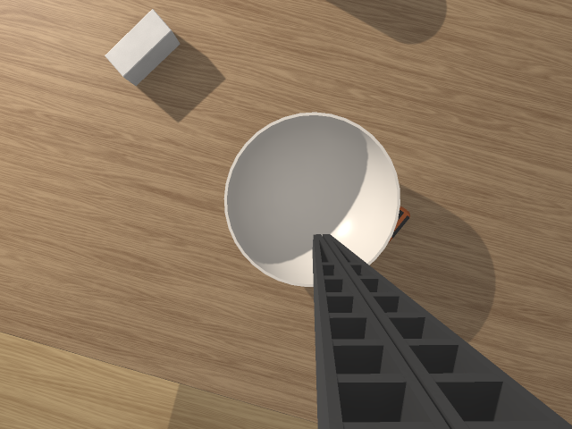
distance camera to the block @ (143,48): 0.39 m
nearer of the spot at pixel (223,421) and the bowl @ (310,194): the bowl @ (310,194)
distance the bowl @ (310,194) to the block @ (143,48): 0.26 m
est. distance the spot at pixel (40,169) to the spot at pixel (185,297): 0.25 m
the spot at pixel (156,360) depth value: 0.46 m
